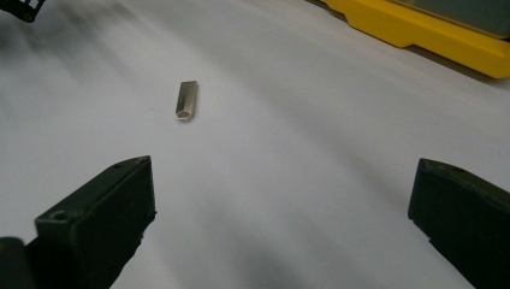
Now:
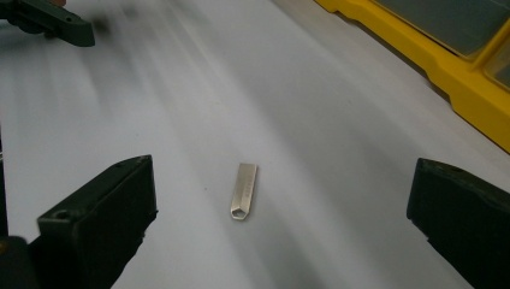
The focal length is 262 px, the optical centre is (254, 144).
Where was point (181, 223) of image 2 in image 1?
[131, 135]
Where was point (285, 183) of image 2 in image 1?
[222, 90]
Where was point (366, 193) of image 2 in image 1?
[290, 83]
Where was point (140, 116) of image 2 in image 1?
[84, 69]
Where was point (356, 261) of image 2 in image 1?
[287, 127]
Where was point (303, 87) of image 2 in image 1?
[231, 27]
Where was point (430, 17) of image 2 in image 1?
out of view
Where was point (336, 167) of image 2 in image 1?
[263, 72]
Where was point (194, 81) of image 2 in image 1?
[133, 38]
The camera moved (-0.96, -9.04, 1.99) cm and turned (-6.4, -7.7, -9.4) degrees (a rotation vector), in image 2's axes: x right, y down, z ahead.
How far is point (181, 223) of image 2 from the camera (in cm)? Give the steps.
Same point in image 1: (131, 135)
Lens distortion: small
With the camera's turn undone = (131, 135) rotated by (6.4, 7.7, 9.4) degrees = (175, 90)
Disparity in y = 90 − 223 = -133 px
Pixels from centre = 90 − 144 = -54 px
Depth = (focal length × move down − pixels from centre × move ahead) ÷ disparity = (262 × (-9.04) − (-54) × 1.99) ÷ (-133) = (-2368.48 − (-107.46)) ÷ (-133) = -2261.02 ÷ (-133) = 17.0 cm
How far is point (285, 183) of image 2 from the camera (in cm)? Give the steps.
Same point in image 1: (222, 90)
Lens distortion: small
With the camera's turn undone = (222, 90) rotated by (6.4, 7.7, 9.4) degrees = (269, 57)
Disparity in y = 57 − 183 = -126 px
Pixels from centre = 57 − 144 = -87 px
Depth = (focal length × move down − pixels from centre × move ahead) ÷ disparity = (262 × (-9.04) − (-87) × 1.99) ÷ (-126) = (-2368.48 − (-173.13)) ÷ (-126) = -2195.35 ÷ (-126) = 17.4 cm
